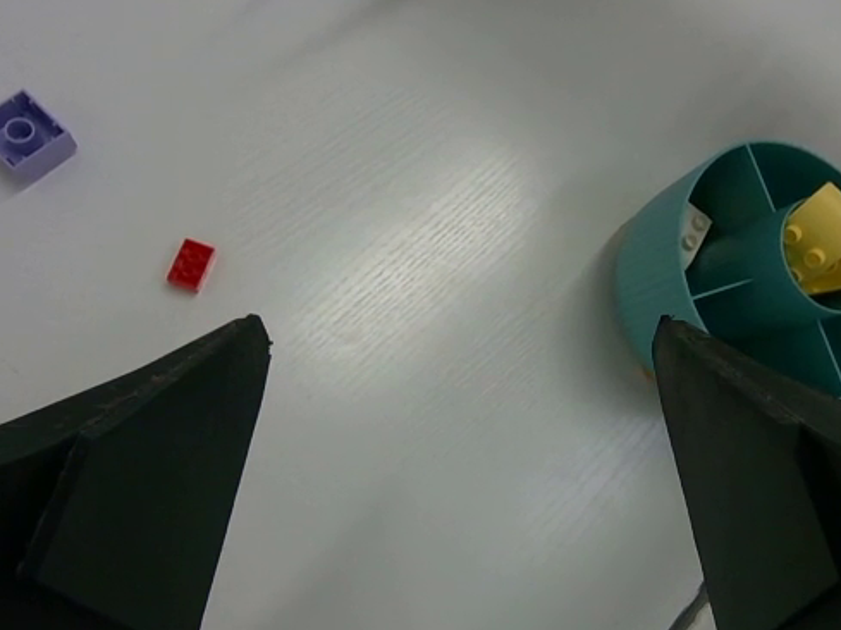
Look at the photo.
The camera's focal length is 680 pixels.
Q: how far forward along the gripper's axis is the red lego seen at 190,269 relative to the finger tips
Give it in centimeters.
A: 13.7
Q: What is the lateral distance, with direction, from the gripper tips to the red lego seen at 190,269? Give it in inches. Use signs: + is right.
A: -5.8
